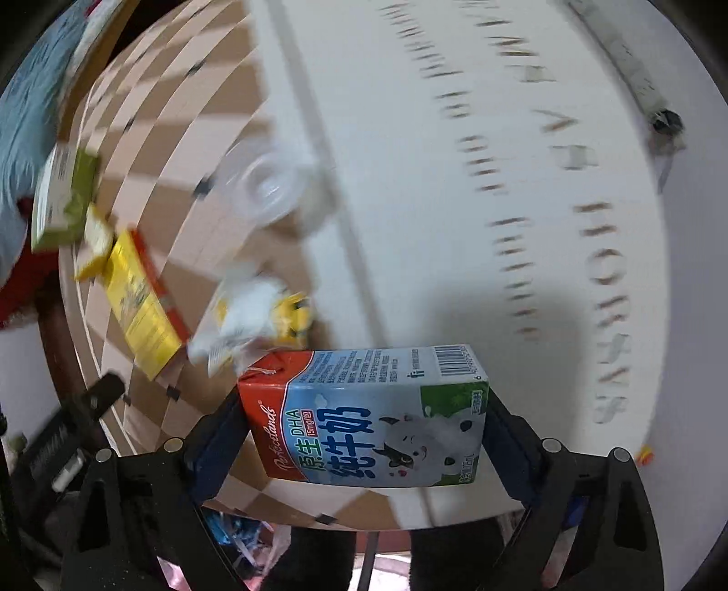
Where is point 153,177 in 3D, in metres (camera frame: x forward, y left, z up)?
(0.144, 0.150, 0.094)

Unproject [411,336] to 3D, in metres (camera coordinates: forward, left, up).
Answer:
(0.133, -0.024, -0.013)

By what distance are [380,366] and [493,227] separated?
8.4 centimetres

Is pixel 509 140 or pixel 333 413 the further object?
pixel 509 140

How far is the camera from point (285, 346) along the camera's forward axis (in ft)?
0.469

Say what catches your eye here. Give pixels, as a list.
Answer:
- clear plastic cup (269,187)

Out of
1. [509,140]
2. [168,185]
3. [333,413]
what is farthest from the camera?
[168,185]

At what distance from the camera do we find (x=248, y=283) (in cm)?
14.2

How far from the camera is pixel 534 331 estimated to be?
4.85 inches

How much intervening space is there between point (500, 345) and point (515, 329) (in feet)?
0.037

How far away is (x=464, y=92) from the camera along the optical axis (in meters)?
0.109

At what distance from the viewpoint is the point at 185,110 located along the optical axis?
0.133 m

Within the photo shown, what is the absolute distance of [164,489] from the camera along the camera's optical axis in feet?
0.153

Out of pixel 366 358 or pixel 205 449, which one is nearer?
pixel 205 449

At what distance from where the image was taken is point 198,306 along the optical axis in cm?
15.0

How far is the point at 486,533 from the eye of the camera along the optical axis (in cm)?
29.7

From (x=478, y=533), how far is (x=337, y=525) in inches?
11.72

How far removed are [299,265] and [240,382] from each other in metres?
0.066
